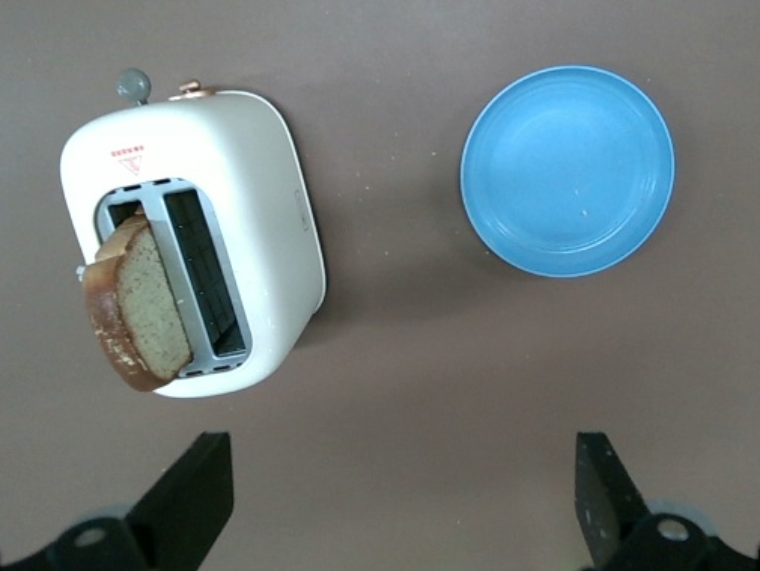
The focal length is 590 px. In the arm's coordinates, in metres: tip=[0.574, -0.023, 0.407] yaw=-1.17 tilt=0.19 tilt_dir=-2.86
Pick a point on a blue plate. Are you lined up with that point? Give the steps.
Blue plate: pixel (566, 160)
Going straight down, the gripper lands at: (441, 168)
Error right in the image ~ 0.118 m
Error up in the image ~ 0.007 m
Image right, in the arm's axes = (cos(yaw), sin(yaw)) = (cos(-1.17), sin(-1.17)) = (0.390, -0.921)
Image up, in the arm's axes = (-sin(yaw), cos(yaw)) = (0.921, 0.390)
Move = error right * image right + error up * image up = 0.118 * (0.390, -0.921) + 0.007 * (0.921, 0.390) = (0.052, -0.106) m
Target = tip + move = (0.574, -0.023) + (0.052, -0.106) = (0.626, -0.129) m
Distance to move = sqrt(0.052**2 + (-0.106)**2) = 0.118 m
Lined up (within 0.02 m)? 0.118 >= 0.02, so no
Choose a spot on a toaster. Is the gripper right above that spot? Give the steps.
Toaster: pixel (205, 160)
Going straight down, the gripper lands at: (441, 168)
Error right in the image ~ -0.159 m
Error up in the image ~ 0.038 m
Image right, in the arm's axes = (cos(yaw), sin(yaw)) = (cos(-1.17), sin(-1.17)) = (0.390, -0.921)
Image up, in the arm's axes = (-sin(yaw), cos(yaw)) = (0.921, 0.390)
Move = error right * image right + error up * image up = -0.159 * (0.390, -0.921) + 0.038 * (0.921, 0.390) = (-0.027, 0.161) m
Target = tip + move = (0.574, -0.023) + (-0.027, 0.161) = (0.547, 0.138) m
Distance to move = sqrt((-0.027)**2 + 0.161**2) = 0.163 m
Lined up (within 0.02 m)? 0.163 >= 0.02, so no
